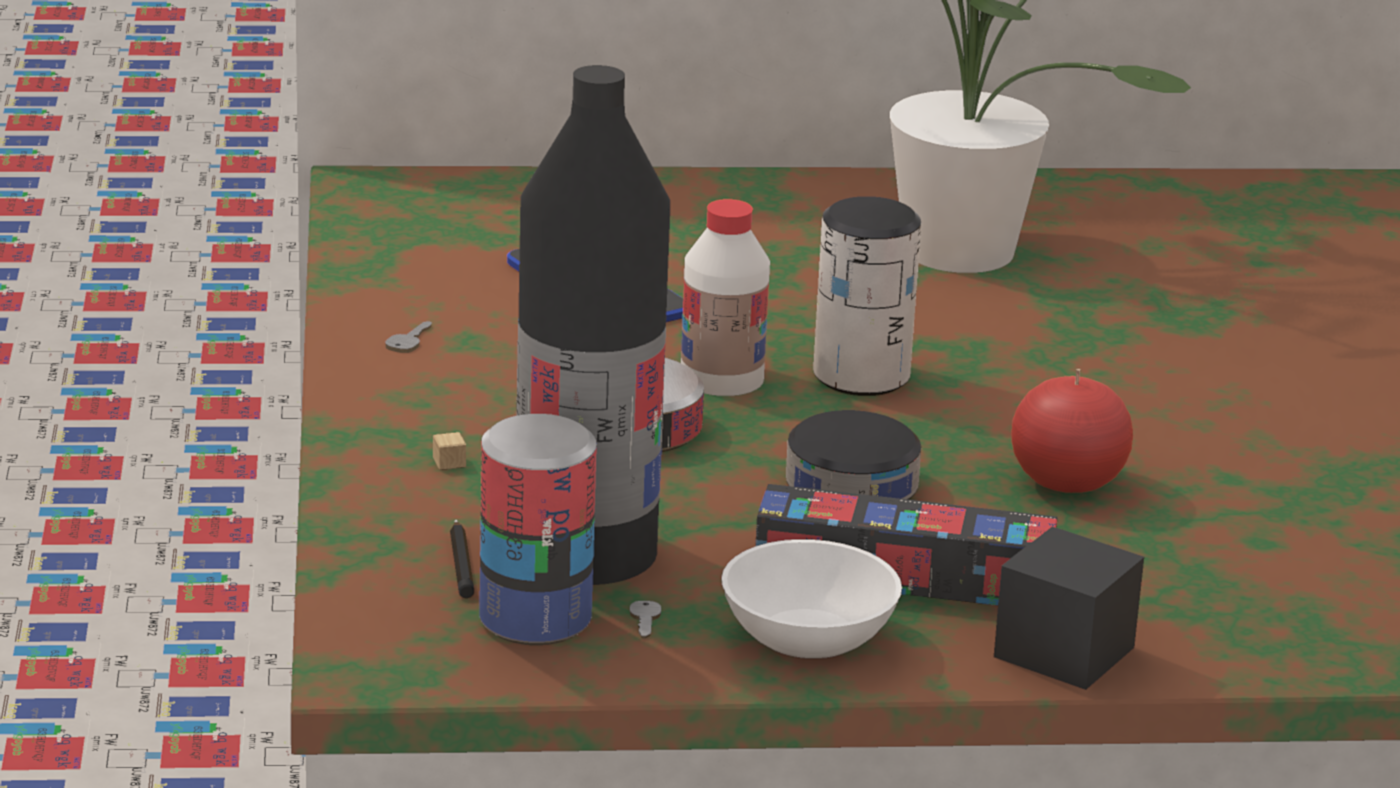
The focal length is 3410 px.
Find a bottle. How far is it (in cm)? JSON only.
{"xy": [726, 303], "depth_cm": 226.7}
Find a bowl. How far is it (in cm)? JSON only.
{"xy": [810, 596], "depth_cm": 203.4}
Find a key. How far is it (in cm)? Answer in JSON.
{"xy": [407, 340], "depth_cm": 234.8}
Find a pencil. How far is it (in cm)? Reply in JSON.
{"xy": [462, 561], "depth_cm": 205.6}
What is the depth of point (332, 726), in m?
1.918
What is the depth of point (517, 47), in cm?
260.7
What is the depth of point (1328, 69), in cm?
267.4
